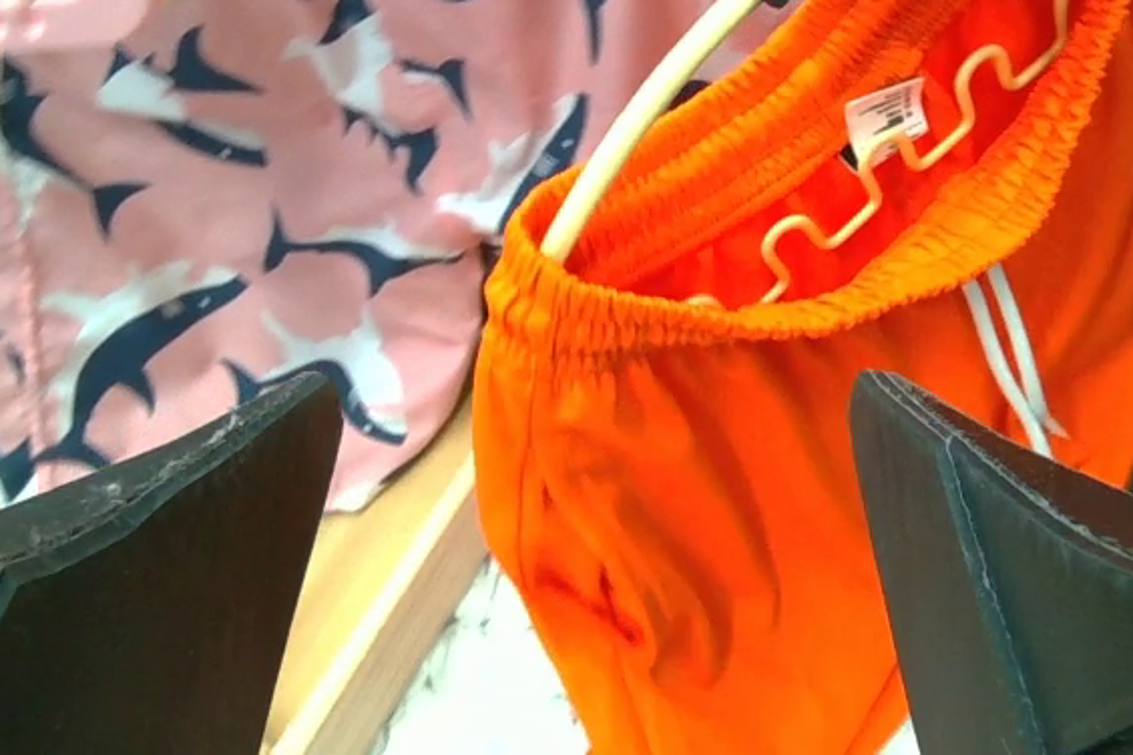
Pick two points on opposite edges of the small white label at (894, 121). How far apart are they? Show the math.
Real size ≈ 2.8 cm
Opposite edges: (851, 138), (923, 111)
Apparent size = sqrt((923 - 851)^2 + (138 - 111)^2) = 77 px
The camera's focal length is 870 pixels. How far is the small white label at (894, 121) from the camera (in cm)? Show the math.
Distance from the camera = focal length * real size / apparent size = 870 * 2.8 / 77 = 31.6 cm
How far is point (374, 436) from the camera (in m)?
0.55
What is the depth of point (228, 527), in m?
0.11
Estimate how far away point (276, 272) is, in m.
0.56
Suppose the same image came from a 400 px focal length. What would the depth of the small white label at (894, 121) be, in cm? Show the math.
Distance from the camera = focal length * real size / apparent size = 400 * 2.8 / 77 = 14.5 cm
